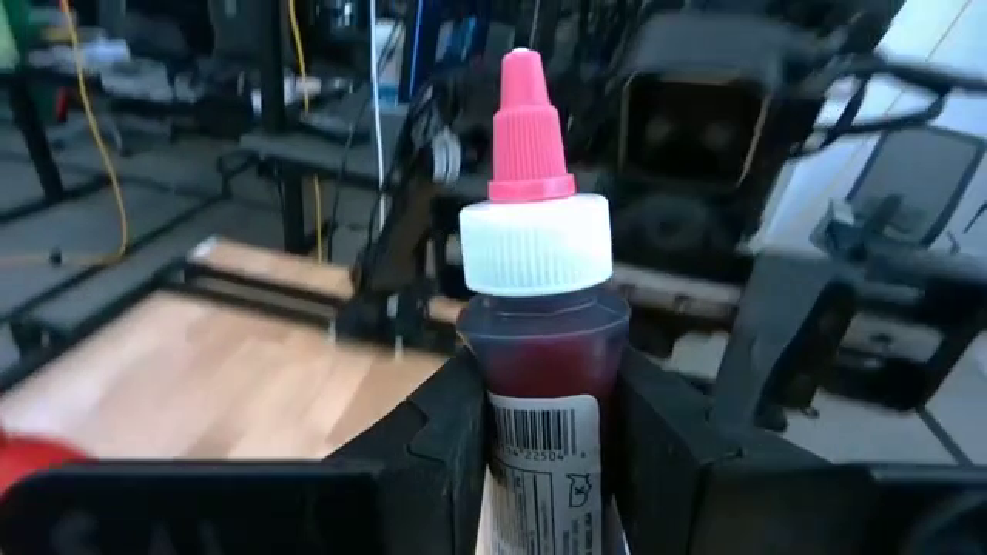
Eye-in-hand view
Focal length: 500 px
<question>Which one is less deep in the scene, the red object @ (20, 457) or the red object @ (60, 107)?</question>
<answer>The red object @ (20, 457)</answer>
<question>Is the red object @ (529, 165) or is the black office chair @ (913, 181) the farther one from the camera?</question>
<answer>The black office chair</answer>
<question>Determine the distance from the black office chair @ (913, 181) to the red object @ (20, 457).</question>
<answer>3.550 meters</answer>
